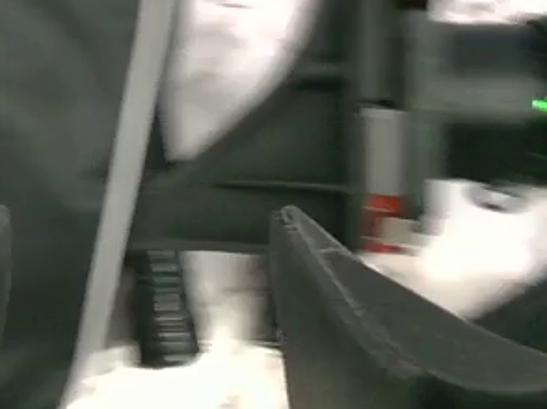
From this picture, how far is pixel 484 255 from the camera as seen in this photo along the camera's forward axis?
0.421 m

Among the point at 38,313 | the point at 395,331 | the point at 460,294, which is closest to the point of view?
the point at 395,331

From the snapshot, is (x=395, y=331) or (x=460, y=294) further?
(x=460, y=294)

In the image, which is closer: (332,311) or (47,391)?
(332,311)

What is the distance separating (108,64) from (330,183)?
0.291 feet

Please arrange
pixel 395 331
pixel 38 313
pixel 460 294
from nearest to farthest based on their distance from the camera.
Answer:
pixel 395 331, pixel 38 313, pixel 460 294

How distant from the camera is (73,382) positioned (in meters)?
0.246

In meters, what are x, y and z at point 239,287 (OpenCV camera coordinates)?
(-0.016, 0.037, 0.332)

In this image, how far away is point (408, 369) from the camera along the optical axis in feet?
0.245

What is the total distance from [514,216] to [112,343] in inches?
10.05

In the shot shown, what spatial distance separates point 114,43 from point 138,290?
3.57 inches

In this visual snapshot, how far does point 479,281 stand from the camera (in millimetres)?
416

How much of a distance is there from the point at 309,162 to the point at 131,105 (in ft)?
0.220

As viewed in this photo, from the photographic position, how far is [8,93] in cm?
24.0

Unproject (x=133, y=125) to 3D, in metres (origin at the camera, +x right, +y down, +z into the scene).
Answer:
(-0.051, -0.028, 0.258)

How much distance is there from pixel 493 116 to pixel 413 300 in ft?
0.512

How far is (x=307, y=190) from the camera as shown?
0.252 metres

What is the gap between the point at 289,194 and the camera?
253 mm

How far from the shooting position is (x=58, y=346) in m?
0.240

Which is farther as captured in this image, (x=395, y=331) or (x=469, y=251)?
(x=469, y=251)

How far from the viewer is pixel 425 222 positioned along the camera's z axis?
0.802ft

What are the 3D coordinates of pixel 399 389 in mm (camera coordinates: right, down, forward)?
(11, 17, 71)

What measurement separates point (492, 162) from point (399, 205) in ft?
0.120
